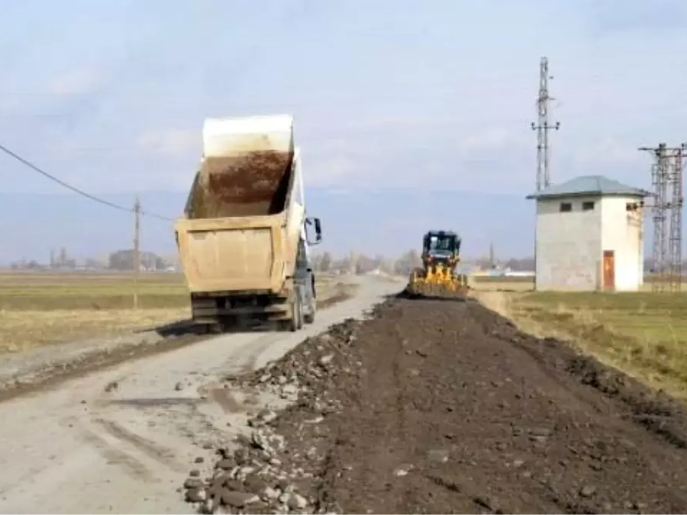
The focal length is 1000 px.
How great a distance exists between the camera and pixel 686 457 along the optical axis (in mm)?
9577

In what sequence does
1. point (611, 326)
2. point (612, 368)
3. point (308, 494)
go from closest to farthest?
point (308, 494) → point (612, 368) → point (611, 326)

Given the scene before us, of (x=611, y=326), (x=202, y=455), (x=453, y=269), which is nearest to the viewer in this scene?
(x=202, y=455)

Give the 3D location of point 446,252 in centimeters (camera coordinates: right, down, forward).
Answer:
(500, -22, 4840)

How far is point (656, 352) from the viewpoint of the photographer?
25506 mm

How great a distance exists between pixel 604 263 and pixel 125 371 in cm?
5543

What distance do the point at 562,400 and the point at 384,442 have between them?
406cm

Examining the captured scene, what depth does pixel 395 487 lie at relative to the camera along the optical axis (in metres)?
8.00

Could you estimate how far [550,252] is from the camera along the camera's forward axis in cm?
7150

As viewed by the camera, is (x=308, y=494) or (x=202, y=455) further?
(x=202, y=455)

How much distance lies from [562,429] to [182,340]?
48.8 ft

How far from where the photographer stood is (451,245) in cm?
4868

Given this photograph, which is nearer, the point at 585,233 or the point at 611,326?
the point at 611,326

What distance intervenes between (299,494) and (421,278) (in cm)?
4055

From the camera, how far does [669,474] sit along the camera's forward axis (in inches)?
344

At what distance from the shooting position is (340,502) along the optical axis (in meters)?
7.59

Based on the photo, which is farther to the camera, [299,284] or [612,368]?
[299,284]

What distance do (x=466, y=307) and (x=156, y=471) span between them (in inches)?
1213

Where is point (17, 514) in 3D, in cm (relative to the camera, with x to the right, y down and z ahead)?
(-246, 195, 752)

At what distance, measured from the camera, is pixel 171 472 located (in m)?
9.05

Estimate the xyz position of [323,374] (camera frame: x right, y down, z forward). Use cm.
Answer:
(-32, 187, 1597)

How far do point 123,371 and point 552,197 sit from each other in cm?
5842

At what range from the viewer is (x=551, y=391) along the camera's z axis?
14.3 metres
